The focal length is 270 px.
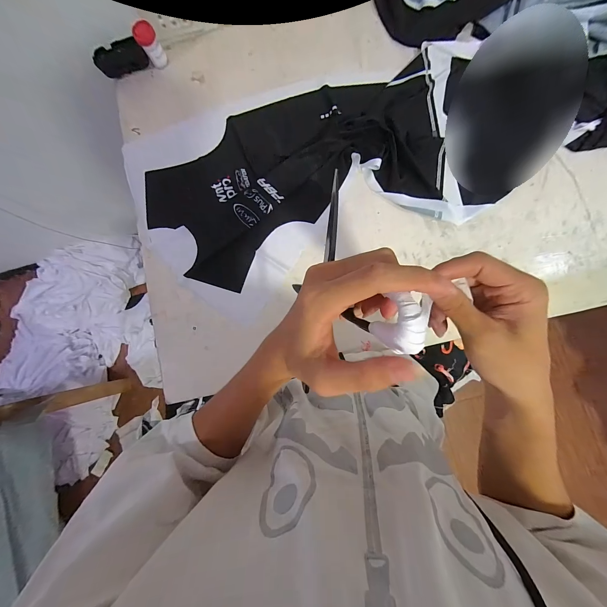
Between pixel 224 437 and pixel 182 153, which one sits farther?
pixel 182 153

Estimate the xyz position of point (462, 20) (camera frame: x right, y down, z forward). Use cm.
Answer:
(34.8, -61.8, 58.5)

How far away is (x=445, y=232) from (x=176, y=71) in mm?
734

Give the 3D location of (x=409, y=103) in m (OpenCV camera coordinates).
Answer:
(0.227, -0.427, 0.572)

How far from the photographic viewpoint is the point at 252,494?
0.219 m

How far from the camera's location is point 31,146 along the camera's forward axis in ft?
3.384

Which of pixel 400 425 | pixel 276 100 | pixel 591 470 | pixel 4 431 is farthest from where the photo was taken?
pixel 591 470

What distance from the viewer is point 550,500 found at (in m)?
0.253

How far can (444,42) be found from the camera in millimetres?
565

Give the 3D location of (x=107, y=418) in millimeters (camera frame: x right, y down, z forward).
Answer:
(-1021, 602, 1398)

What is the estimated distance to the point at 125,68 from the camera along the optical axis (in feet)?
2.176

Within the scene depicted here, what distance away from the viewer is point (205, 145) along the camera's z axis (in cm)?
60.7

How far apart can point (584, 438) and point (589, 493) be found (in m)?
0.266

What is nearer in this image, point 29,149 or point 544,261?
point 544,261

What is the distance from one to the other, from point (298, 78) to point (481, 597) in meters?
0.826

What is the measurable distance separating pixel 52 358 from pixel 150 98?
148.7 centimetres

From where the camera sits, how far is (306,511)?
0.184 metres

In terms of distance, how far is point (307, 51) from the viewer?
2.033 ft

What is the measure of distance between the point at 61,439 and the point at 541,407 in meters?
1.893

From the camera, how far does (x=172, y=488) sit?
0.224m

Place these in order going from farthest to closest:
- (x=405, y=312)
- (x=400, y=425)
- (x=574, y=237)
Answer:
1. (x=574, y=237)
2. (x=400, y=425)
3. (x=405, y=312)

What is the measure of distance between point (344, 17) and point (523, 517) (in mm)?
934

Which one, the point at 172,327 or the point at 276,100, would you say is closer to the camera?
the point at 172,327
